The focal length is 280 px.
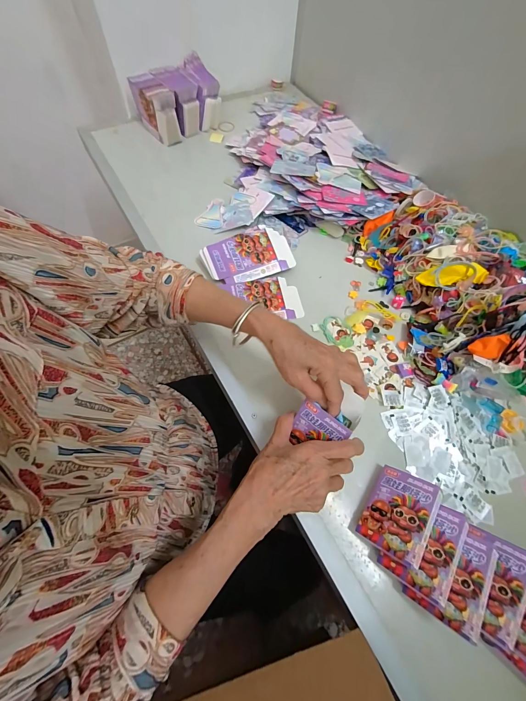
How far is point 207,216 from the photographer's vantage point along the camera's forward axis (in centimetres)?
57.7

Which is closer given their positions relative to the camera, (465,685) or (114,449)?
(114,449)

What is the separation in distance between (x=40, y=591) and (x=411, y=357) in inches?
19.43

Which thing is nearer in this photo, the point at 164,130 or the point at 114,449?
the point at 114,449

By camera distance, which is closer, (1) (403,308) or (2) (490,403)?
(2) (490,403)

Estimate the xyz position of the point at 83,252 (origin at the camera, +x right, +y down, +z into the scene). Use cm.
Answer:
(-16.9, -9.3, 26.5)

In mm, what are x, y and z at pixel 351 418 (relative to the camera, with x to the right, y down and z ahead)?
(104, 80, 329)

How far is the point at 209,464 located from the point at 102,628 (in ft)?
0.738

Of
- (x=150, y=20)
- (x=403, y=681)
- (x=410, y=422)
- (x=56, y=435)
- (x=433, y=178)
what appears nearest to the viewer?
(x=56, y=435)

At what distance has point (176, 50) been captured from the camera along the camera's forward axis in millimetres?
780

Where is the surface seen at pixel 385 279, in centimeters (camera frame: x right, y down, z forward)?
(22.7, -13.1, 52.2)

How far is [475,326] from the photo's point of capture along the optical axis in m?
0.435

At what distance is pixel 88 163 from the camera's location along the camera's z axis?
2.969ft

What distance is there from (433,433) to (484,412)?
0.321 ft

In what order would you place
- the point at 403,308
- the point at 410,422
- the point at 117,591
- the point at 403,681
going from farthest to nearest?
the point at 403,308 → the point at 410,422 → the point at 403,681 → the point at 117,591

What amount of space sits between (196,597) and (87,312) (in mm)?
292

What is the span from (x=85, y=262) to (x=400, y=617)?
50.0 centimetres

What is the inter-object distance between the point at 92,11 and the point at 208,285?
2.747ft

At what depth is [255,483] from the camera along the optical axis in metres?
0.287

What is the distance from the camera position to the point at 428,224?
510 millimetres

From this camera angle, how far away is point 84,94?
2.585 feet

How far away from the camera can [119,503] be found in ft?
0.847

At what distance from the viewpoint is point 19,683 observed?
173 millimetres
